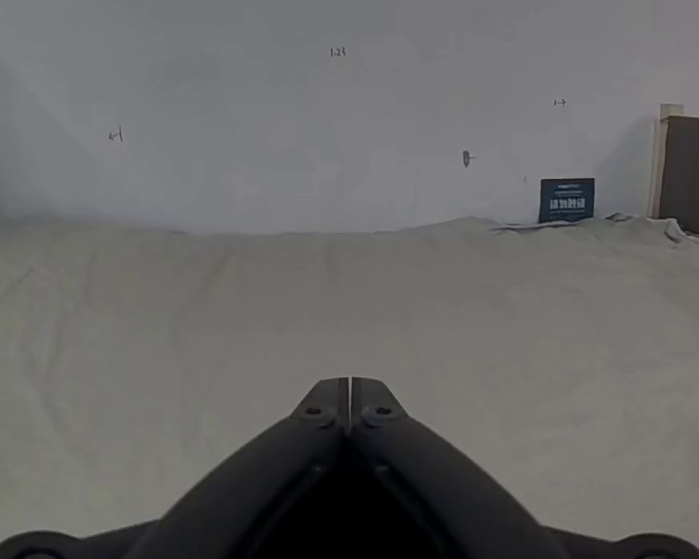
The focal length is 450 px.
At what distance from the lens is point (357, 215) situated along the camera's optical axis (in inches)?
47.42

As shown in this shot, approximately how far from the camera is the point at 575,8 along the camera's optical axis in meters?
0.975

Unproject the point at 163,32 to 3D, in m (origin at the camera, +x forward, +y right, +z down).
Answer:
(1.013, -0.508, -0.644)

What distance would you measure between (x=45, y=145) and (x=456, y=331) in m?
1.273

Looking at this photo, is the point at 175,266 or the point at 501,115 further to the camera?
the point at 501,115

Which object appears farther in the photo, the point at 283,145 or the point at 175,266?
the point at 283,145

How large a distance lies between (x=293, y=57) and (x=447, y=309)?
0.760 meters

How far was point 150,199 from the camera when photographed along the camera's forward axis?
3.914 feet

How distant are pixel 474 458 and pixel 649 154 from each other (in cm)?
118.0

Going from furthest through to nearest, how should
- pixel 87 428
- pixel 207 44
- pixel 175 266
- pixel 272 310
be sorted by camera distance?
pixel 207 44 → pixel 175 266 → pixel 272 310 → pixel 87 428

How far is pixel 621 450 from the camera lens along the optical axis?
0.398m

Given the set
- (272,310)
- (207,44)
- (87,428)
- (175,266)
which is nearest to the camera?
(87,428)

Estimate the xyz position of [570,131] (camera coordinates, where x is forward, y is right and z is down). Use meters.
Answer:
(1.112, 0.621, -0.390)

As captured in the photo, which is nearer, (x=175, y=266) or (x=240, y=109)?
(x=175, y=266)

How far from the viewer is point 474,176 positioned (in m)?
1.163

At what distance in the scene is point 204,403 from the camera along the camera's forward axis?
49.7 centimetres

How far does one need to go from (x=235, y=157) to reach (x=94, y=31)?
57.1cm

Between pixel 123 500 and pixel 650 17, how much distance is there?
61.77 inches

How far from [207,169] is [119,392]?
2.621 ft

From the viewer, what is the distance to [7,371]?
500 millimetres

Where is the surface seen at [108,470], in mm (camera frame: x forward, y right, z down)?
(388, -232, 199)

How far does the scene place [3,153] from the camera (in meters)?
1.143

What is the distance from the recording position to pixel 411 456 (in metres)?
0.084
